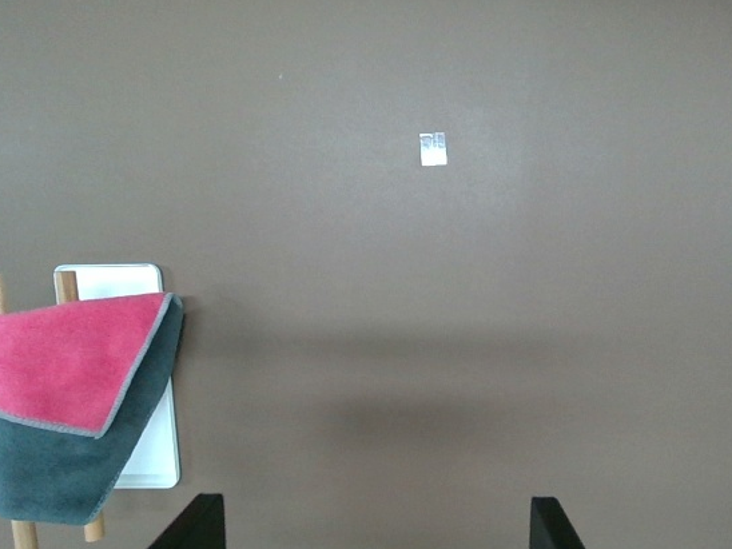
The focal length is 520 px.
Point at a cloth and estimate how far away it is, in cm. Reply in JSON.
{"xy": [75, 372], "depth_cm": 43.2}
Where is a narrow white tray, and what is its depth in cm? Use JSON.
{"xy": [151, 468], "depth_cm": 56.0}
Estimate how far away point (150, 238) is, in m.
0.53
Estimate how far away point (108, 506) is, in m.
0.57
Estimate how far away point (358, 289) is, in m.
0.53
